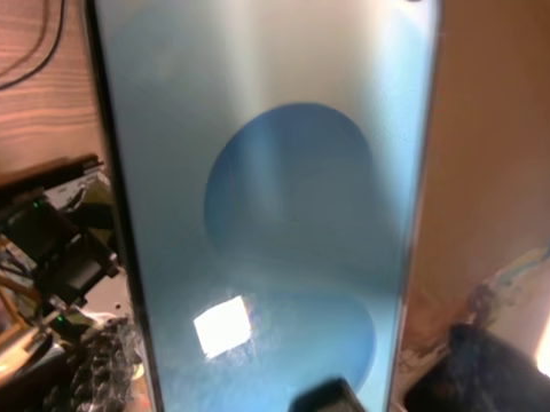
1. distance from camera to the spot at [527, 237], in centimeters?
83.6 centimeters
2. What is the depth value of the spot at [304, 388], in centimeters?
10.5 centimeters
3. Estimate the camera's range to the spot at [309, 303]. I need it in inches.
3.8 inches
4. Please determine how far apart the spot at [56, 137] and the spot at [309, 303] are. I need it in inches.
18.3 inches
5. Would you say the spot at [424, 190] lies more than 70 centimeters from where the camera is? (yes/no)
yes
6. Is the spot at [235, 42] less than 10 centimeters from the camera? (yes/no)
yes
